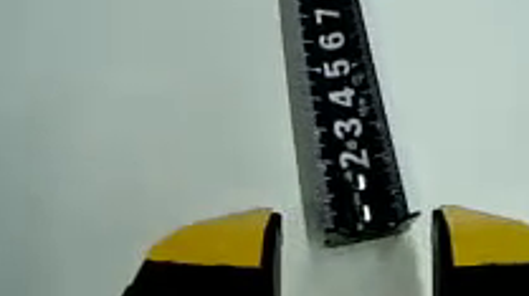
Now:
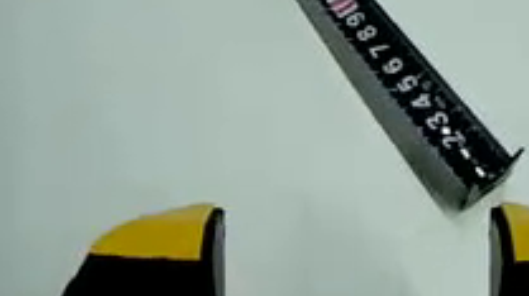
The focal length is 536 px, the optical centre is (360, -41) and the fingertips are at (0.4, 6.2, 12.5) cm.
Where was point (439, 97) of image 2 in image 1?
[364, 100]
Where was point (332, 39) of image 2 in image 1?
out of view
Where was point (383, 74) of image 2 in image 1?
[315, 47]
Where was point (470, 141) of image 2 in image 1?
[373, 171]
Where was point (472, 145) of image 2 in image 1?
[372, 176]
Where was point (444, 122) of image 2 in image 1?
[355, 133]
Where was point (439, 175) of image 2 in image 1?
[315, 199]
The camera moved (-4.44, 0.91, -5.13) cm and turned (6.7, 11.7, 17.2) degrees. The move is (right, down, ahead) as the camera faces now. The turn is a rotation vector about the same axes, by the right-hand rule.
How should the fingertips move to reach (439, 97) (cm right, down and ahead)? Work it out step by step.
Same point in image 1: (364, 100)
Lens distortion: small
Without the rotation = (364, 100) rotated by (-6.7, -11.7, -17.2) degrees = (307, 180)
Disparity in x = 307 − 439 = -132 px
Pixels from centre = 307 − 360 = -53 px
Depth = (focal length × move right − pixels from centre × move ahead) / disparity = (536 × (-4.44) − (-53) × (-5.13)) / (-132) = (-2379.84 − 271.89) / (-132) = -2651.73 / (-132) = 20.1 cm
Right of the camera = (x − centre x) × depth / focal length = (439 − 360) × 20.1 / 536 = 3.0 cm
Down from the camera = (y − centre y) × depth / focal length = (97 − (-41)) × 20.1 / 536 = 5.2 cm
From the fingertips = (right, down, depth) − fingertips = (3.0, 5.2, 20.1) − (0.4, 6.2, 12.5) = (2.6, -1.0, 7.6) cm
Would the fingertips close on that exact spot? no
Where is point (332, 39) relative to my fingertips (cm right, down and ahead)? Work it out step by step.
Same point in image 1: out of view, so can't triangulate
Depth ≈ 23.2 cm
Right of the camera = (x − centre x) × depth / focal length = (332 − 360) × 23.2 / 536 = -1.2 cm
Down from the camera = (y − centre y) × depth / focal length = (39 − (-41)) × 23.2 / 536 = 3.5 cm
From the fingertips = (right, down, depth) − fingertips = (-1.2, 3.5, 23.2) − (0.4, 6.2, 12.5) = (-1.6, -2.7, 10.7) cm
Would the fingertips close on that exact spot? no
